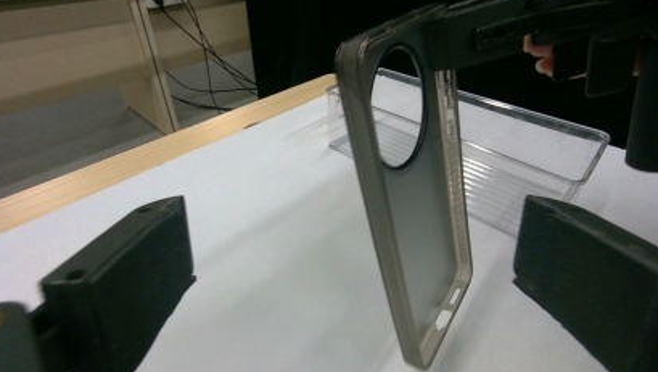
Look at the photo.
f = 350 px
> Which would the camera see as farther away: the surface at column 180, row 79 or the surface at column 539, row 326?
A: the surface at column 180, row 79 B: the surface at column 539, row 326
A: the surface at column 180, row 79
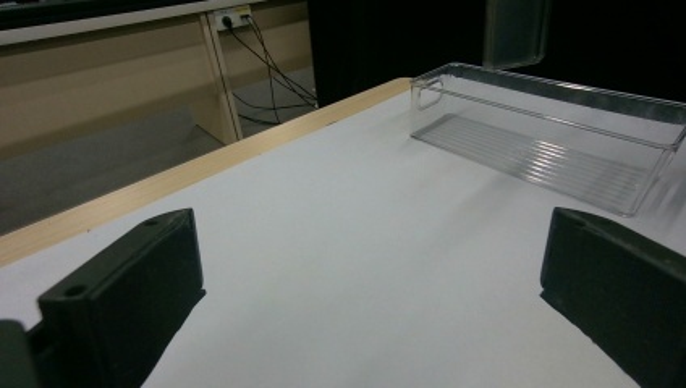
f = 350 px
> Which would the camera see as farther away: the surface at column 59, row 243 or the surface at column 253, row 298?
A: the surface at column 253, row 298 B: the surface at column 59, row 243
B: the surface at column 59, row 243
